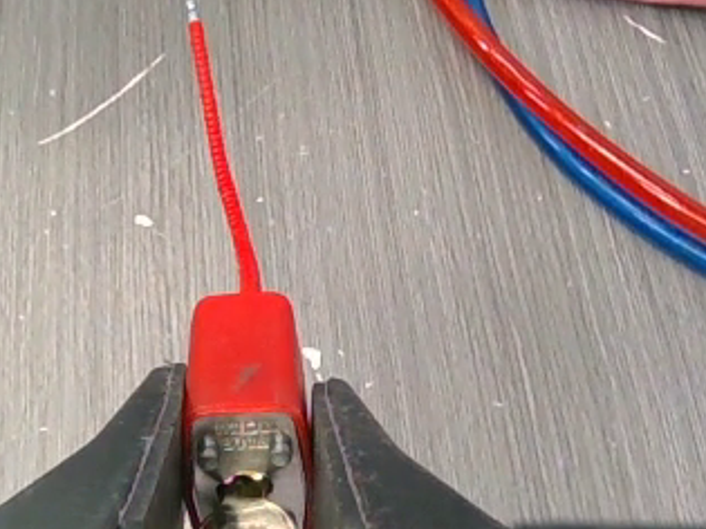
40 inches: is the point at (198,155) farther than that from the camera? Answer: Nope
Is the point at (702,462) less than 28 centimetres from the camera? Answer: Nope
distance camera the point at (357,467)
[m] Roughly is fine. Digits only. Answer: 0.10
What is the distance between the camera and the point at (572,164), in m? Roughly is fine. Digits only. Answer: 0.42
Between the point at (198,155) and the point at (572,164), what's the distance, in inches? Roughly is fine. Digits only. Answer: 7
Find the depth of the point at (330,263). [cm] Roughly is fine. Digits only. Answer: 41
